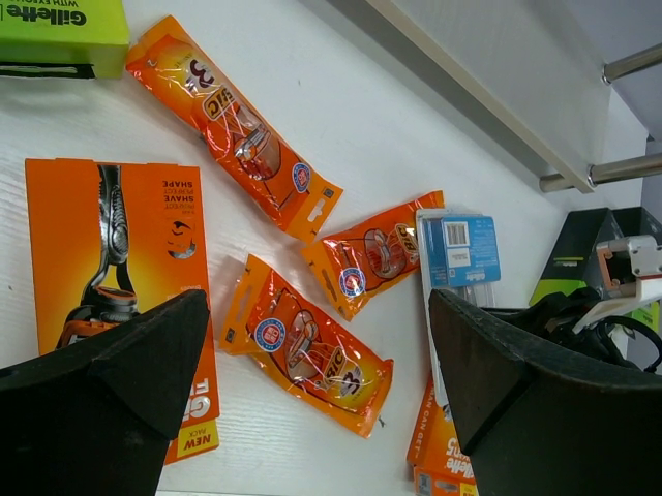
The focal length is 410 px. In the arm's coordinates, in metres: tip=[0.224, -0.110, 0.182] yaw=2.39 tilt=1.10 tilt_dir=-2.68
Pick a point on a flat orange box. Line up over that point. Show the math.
Flat orange box: at (114, 239)
Going straight down, the gripper lands at: (190, 297)
Gap right in the image ~ -0.055 m
Gap up in the image ~ 0.037 m
Image right, in the arm's axes = (cos(yaw), sin(yaw)) = (cos(2.39), sin(2.39)) = (-0.731, 0.683)
Image up, in the arm's axes = (-sin(yaw), cos(yaw)) = (-0.683, -0.731)
Move = gap right * image right + gap up * image up = -0.055 * (-0.731, 0.683) + 0.037 * (-0.683, -0.731) = (0.015, -0.065) m
Goal = tip + move = (0.224, -0.110) + (0.015, -0.065) = (0.239, -0.175) m
Length of the move = sqrt(0.015**2 + (-0.065)**2) = 0.067 m
Lined up to begin with (within 0.02 m)? 0.067 >= 0.02, so no
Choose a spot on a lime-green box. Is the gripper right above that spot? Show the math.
Lime-green box: at (62, 35)
Going straight down, the gripper lands at: (190, 297)
Gap right in the image ~ -0.087 m
Gap up in the image ~ 0.141 m
Image right, in the arm's axes = (cos(yaw), sin(yaw)) = (cos(2.39), sin(2.39)) = (-0.731, 0.683)
Image up, in the arm's axes = (-sin(yaw), cos(yaw)) = (-0.683, -0.731)
Move = gap right * image right + gap up * image up = -0.087 * (-0.731, 0.683) + 0.141 * (-0.683, -0.731) = (-0.033, -0.162) m
Goal = tip + move = (0.224, -0.110) + (-0.033, -0.162) = (0.191, -0.272) m
Length of the move = sqrt((-0.033)**2 + (-0.162)**2) = 0.165 m
Lined up (within 0.02 m)? 0.165 >= 0.02, so no
